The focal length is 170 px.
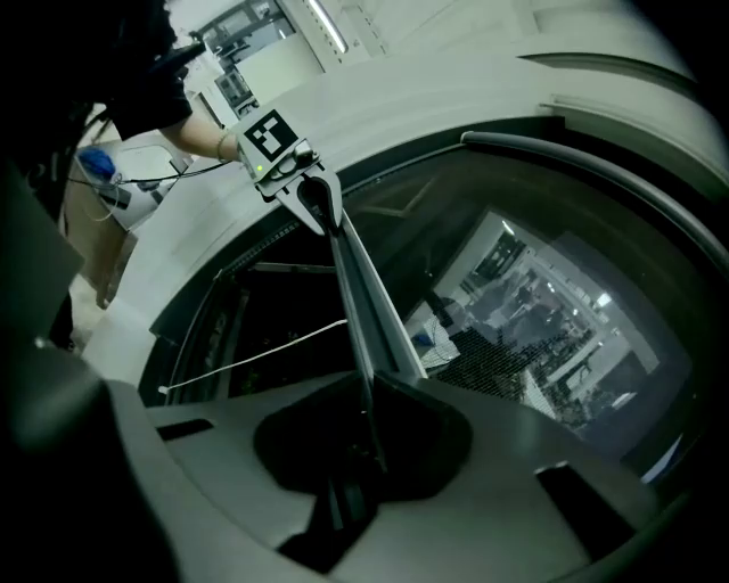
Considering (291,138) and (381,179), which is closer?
(291,138)

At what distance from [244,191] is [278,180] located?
25.2 cm

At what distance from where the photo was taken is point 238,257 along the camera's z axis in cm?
41.4

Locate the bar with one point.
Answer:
(359, 286)

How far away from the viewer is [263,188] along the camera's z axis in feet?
0.68

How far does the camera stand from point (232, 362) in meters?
0.35

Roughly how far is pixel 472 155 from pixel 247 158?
44.1cm

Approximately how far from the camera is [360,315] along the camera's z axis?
144 mm

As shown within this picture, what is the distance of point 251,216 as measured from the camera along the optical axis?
404mm

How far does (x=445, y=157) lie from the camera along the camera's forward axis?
32.9 centimetres

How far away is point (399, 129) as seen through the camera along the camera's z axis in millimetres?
348

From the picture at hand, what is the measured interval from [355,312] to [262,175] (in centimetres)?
21.4

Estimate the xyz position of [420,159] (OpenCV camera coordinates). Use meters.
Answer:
(0.132, -0.300, 0.346)

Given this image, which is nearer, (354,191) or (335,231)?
(335,231)

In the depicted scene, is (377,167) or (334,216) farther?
(377,167)

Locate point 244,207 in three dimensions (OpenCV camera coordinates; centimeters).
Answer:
(-32.4, -20.9, 38.2)

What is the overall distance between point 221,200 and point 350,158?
0.36 metres

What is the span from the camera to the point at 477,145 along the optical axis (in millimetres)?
303
